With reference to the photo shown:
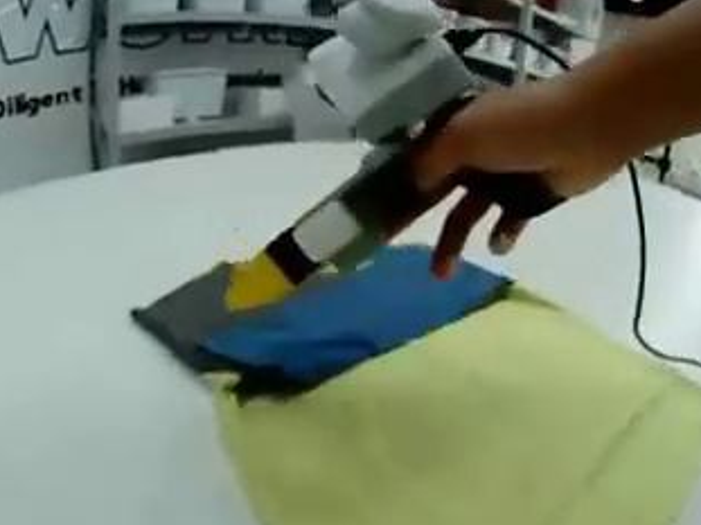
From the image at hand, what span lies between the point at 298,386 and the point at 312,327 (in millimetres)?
71

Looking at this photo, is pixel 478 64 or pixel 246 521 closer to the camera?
pixel 246 521

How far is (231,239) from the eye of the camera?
559 mm

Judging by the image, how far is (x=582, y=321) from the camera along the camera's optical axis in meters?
0.432

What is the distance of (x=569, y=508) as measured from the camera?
21.8cm

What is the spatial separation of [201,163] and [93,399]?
81.5 centimetres

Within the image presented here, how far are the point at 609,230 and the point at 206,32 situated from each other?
255.3 centimetres

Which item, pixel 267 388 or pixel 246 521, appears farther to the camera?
pixel 267 388

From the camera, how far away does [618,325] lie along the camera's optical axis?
43.2 cm

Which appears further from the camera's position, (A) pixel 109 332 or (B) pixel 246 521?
(A) pixel 109 332

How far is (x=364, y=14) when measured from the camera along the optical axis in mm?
217

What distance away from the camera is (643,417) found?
0.967ft

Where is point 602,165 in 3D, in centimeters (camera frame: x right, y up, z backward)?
(12.5, 5.4, -21.5)

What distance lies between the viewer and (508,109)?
0.714 ft

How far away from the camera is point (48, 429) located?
24.4cm

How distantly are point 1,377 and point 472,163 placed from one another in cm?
35.4

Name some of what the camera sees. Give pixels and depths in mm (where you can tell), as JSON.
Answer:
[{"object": "black cable", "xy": [641, 296]}, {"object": "yellow-green template cloth", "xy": [481, 478], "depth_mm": 239}, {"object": "white table", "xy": [19, 422], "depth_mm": 246}]

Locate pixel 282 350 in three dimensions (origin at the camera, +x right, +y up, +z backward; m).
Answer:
(-0.048, -0.061, -0.332)
